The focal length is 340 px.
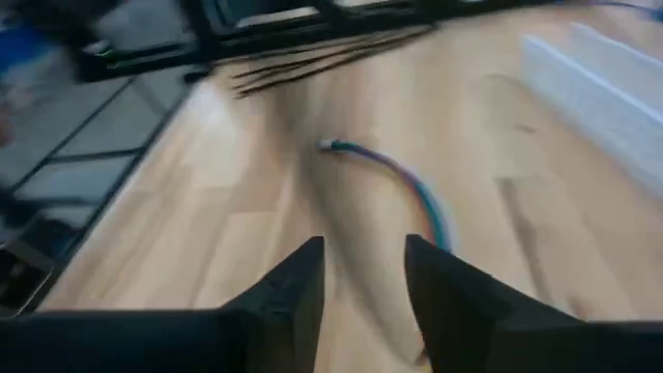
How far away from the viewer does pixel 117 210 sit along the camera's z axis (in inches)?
13.05

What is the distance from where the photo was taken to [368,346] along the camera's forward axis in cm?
19.4

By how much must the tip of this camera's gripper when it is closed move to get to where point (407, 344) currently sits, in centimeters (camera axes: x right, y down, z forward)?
(3.2, 7.0, 8.1)

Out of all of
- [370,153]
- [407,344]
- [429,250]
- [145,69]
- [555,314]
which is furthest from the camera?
[145,69]

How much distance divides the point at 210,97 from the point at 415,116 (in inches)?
11.28

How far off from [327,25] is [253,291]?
516mm

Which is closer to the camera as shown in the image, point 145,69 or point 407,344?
point 407,344

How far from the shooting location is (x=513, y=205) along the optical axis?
0.24m

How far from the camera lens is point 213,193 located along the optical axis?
1.050ft

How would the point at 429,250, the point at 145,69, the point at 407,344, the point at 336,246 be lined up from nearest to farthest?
the point at 429,250
the point at 407,344
the point at 336,246
the point at 145,69

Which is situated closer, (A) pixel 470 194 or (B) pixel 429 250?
(B) pixel 429 250

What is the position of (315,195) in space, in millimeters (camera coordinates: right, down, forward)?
(-15, 5, 290)

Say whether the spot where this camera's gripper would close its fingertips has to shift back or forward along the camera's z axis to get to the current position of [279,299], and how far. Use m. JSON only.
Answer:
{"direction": "back", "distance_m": 0.046}

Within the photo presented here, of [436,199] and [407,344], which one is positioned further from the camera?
[436,199]

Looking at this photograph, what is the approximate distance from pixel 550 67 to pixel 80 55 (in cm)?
70.2

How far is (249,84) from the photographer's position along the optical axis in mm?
465

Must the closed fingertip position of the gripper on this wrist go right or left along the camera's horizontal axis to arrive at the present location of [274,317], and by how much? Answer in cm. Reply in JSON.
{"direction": "left", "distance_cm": 2.0}

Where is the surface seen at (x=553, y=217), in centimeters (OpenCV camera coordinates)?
(15.2, 1.9, 22.9)

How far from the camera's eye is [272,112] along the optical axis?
1.318ft

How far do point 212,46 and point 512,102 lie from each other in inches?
17.87

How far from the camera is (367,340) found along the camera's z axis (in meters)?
0.20

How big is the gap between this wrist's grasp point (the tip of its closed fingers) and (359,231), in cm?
14.5

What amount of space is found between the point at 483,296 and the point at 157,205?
0.33 metres

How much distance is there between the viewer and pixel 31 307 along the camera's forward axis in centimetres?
25.8

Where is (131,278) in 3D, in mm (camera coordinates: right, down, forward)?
(-161, 71, 267)

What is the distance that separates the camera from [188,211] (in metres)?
0.31

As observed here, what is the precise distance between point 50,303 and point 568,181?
1.349ft
